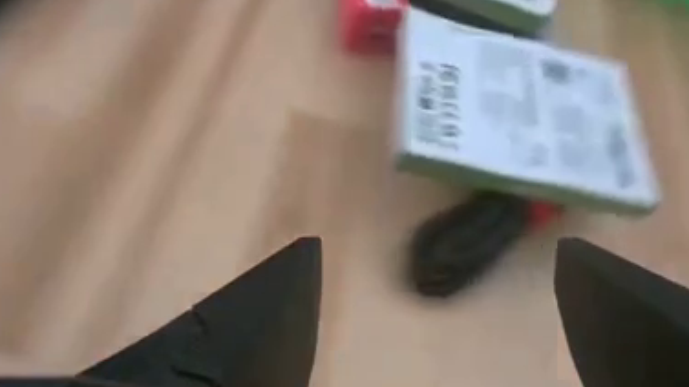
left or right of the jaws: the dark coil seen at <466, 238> Right!
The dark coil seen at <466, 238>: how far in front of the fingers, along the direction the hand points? Looks like 120 millimeters.
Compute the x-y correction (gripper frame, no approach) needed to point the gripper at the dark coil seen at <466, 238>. It's 22 millimeters to the right and 60 millimeters down.
